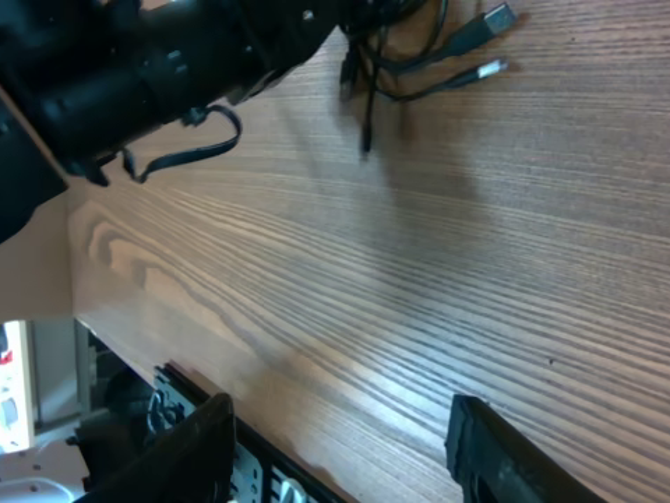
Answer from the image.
> For the spot at x=432, y=30 and the spot at x=14, y=88, how much farther from the camera is the first (mm)?
73
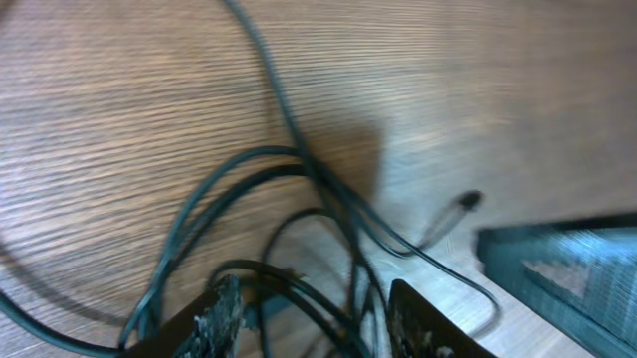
> For the spot at x=452, y=45 and the spot at x=49, y=274, how much farther from the camera is the first (mm)?
111
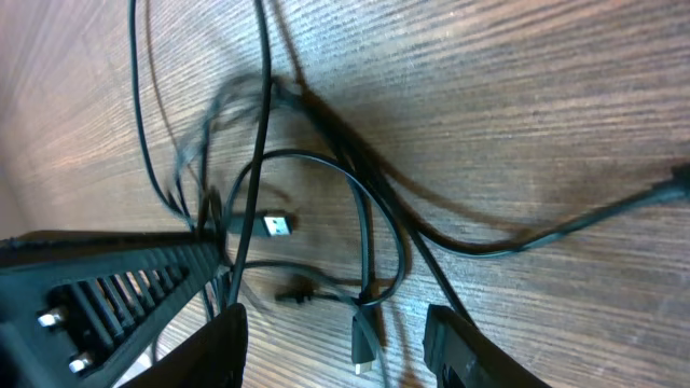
> For the spot at x=39, y=148 and the spot at x=170, y=273, how much farther from the camera is the first (mm)?
321
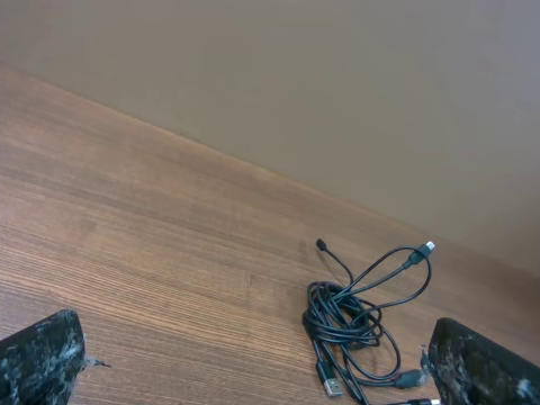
> For the spot at x=397, y=320 and the spot at x=478, y=356, how much farther from the camera is the first (mm)?
361
